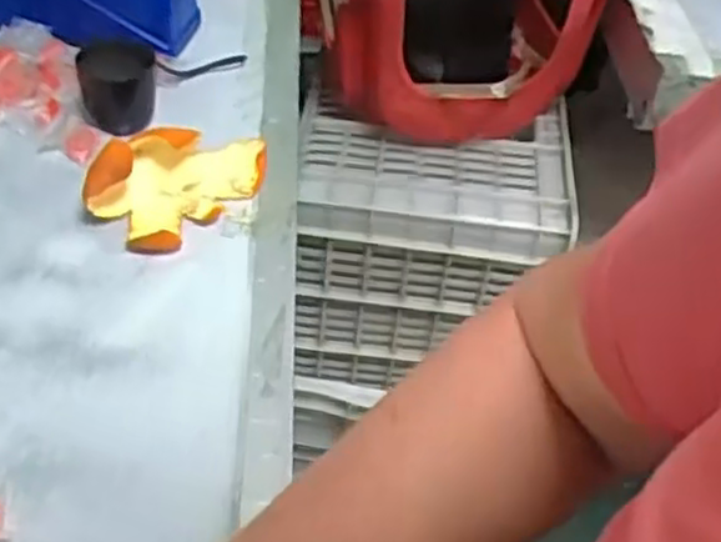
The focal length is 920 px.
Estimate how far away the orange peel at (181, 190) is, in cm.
57.7
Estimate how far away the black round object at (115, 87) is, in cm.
63.5
